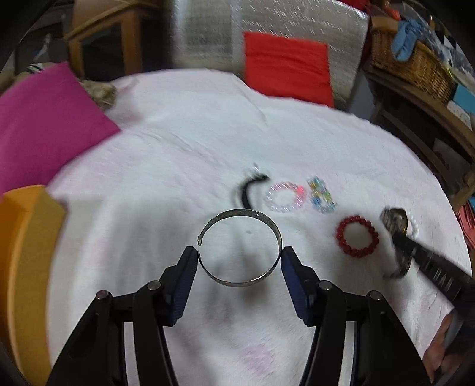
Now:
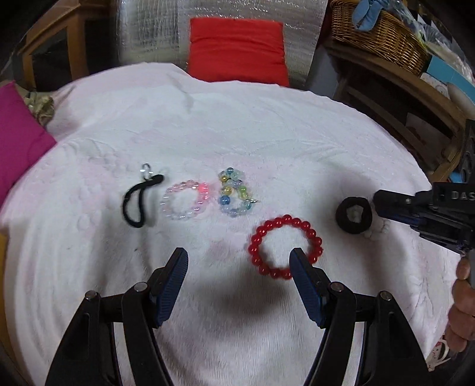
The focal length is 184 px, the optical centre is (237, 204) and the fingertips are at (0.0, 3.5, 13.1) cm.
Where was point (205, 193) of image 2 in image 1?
[302, 193]
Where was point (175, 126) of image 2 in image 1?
[258, 135]
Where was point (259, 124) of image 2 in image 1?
[324, 143]
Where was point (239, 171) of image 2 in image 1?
[322, 180]
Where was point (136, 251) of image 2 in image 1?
[247, 234]
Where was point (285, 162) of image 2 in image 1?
[350, 178]
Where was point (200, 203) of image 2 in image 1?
[298, 200]
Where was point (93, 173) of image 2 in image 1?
[189, 163]
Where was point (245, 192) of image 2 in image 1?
[328, 196]
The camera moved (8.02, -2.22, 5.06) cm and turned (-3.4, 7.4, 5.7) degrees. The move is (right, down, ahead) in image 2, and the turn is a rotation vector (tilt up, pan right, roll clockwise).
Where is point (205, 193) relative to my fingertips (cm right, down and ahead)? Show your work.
Same point in image 1: (302, 193)
Lens distortion: small
Corrected for the turn = (302, 193) rotated by (3.4, -7.4, -5.7) degrees = (275, 178)
Disparity in x = 275 - 205 = 70 px
Pixels from centre = 275 - 237 = 38 px
Depth = (focal length * move right - pixels from centre * move ahead) / disparity = (184 * 8.02 - 38 * 5.06) / 70 = (1475.68 - 192.28) / 70 = 1283.4 / 70 = 18.3 cm
Right of the camera = (x - centre x) * depth / focal length = (205 - 237) * 18.3 / 184 = -3.2 cm
Down from the camera = (y - centre y) * depth / focal length = (193 - 204) * 18.3 / 184 = -1.1 cm
From the fingertips = (right, down, depth) - fingertips = (-3.2, -1.1, 18.3) - (0.0, 3.5, 13.1) = (-3.2, -4.6, 5.2) cm
Between the fingers? no
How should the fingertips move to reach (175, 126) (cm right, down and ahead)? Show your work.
Same point in image 1: (258, 135)
Lens distortion: too large to triangulate
Depth ~ 25.4 cm
Right of the camera ~ -9.6 cm
Down from the camera ~ -12.0 cm
From the fingertips = (right, down, depth) - fingertips = (-9.6, -12.0, 25.4) - (0.0, 3.5, 13.1) = (-9.6, -15.5, 12.3) cm
Between the fingers? no
